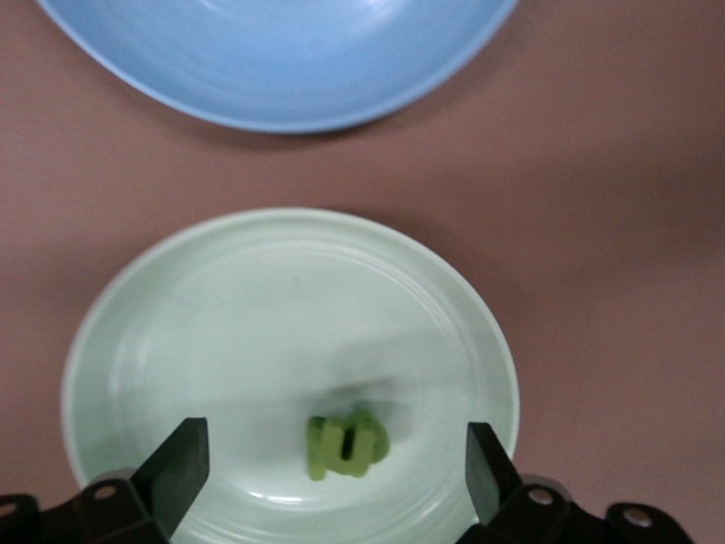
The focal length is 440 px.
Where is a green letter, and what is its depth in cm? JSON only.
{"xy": [346, 444], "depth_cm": 20.3}
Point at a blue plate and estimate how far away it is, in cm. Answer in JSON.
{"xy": [282, 69], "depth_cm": 16.5}
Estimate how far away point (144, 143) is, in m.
0.180
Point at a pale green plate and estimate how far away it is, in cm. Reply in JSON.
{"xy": [225, 329], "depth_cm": 19.9}
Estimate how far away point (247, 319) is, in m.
0.198
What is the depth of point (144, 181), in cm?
18.4
